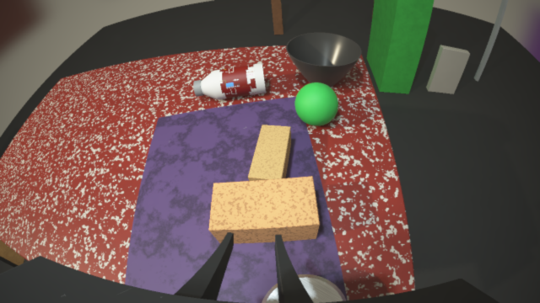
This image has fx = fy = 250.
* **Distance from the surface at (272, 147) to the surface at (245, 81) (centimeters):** 15.4
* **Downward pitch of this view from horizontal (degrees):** 51
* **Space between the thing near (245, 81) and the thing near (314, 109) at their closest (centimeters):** 6.9
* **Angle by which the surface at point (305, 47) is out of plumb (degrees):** 28
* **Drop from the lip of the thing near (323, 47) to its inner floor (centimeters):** 6.9
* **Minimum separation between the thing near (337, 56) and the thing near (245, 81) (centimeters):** 4.9
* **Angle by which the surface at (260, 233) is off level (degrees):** 90
